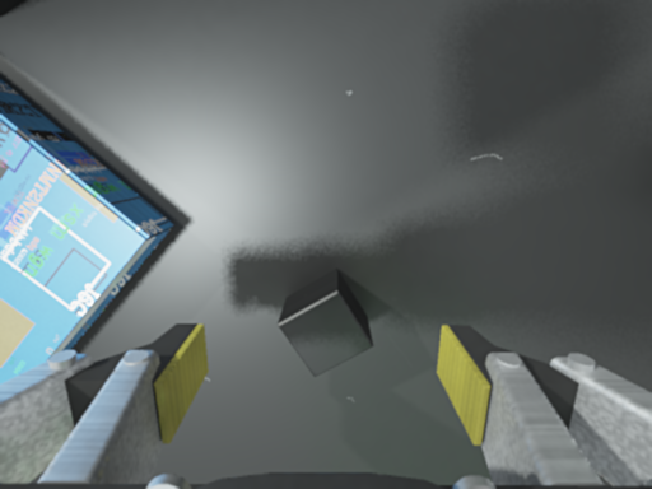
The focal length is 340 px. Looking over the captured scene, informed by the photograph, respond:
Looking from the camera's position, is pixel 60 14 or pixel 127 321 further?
pixel 127 321

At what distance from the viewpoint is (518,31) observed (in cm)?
10.1

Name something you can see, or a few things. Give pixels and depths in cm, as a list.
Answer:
- cube (325, 324): 10.3 cm

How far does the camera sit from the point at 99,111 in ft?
0.357

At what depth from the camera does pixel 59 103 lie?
0.109 m

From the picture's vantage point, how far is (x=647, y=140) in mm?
107

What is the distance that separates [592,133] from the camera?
107 mm

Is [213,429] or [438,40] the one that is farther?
[213,429]

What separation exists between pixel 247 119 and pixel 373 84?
0.041 meters

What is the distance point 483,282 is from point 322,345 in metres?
0.061

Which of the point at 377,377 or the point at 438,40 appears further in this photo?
the point at 377,377

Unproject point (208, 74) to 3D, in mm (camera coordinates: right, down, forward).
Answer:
(-36, -52, 105)

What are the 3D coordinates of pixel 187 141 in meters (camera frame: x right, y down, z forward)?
(-0.045, -0.033, 0.111)

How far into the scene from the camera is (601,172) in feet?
0.362

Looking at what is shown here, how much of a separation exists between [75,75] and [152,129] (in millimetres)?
27

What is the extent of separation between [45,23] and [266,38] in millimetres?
67

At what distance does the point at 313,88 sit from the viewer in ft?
0.347

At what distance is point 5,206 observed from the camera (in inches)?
3.92
